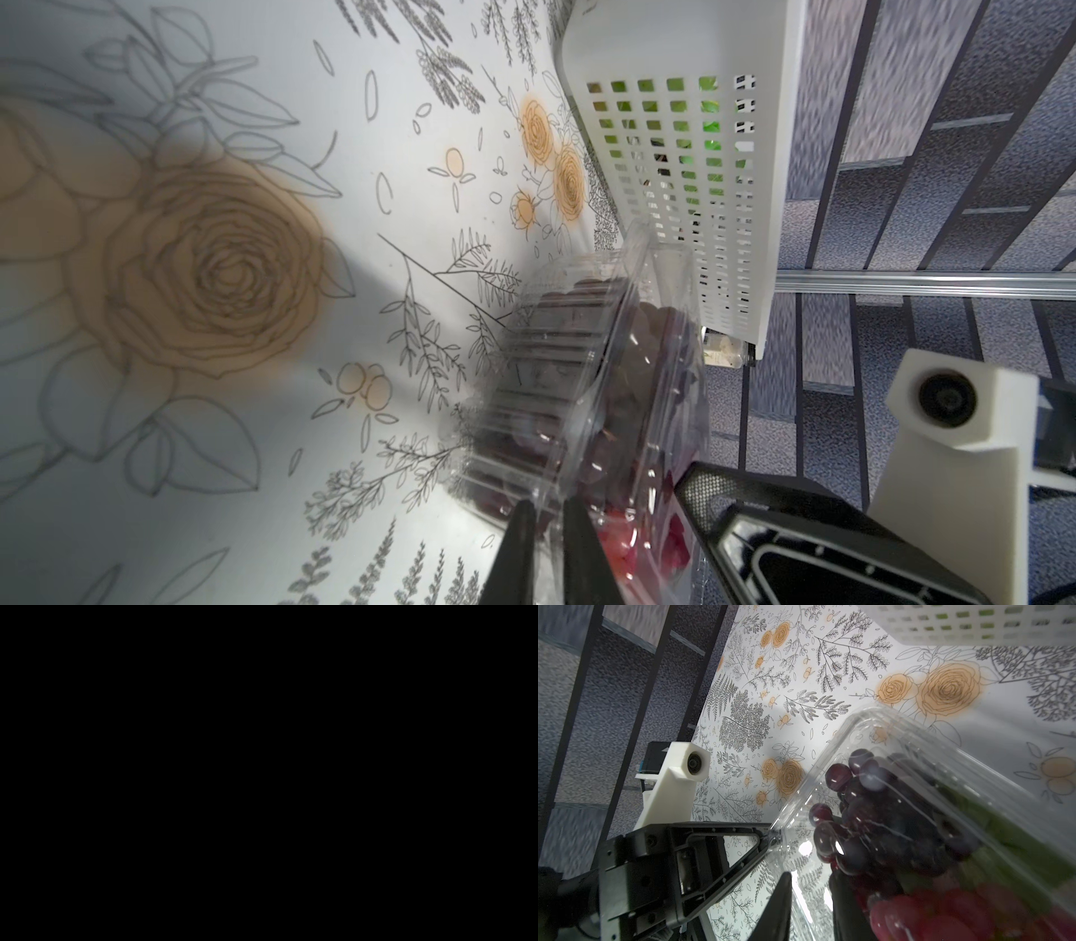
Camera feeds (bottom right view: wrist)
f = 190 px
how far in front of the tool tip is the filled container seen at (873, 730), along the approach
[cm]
11.4 centimetres ahead.
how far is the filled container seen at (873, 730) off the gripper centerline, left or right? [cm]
It's 5.9 centimetres right.
